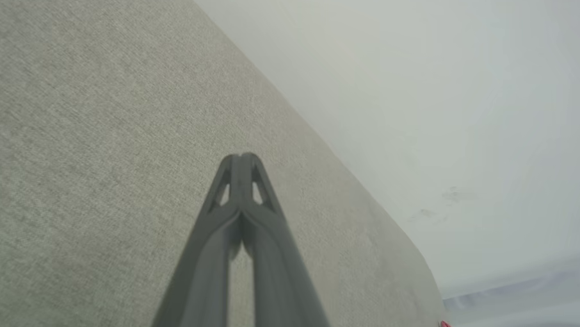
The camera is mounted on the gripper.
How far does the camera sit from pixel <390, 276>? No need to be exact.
18 in
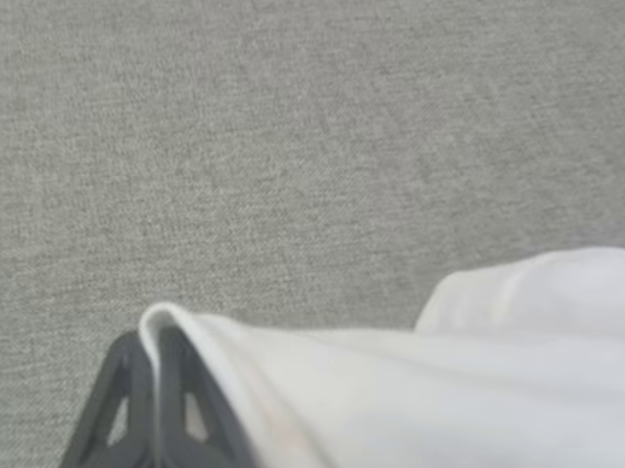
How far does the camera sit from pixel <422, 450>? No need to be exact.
4 in
